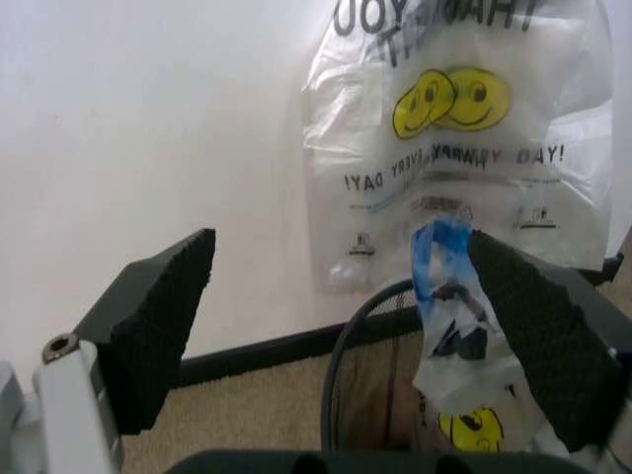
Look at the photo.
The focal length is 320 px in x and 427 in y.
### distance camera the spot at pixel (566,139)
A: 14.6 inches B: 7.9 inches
A

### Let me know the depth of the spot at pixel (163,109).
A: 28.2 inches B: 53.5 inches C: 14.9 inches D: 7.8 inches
C

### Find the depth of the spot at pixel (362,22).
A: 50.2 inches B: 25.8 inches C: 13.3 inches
C

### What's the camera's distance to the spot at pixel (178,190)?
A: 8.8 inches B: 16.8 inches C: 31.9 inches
B

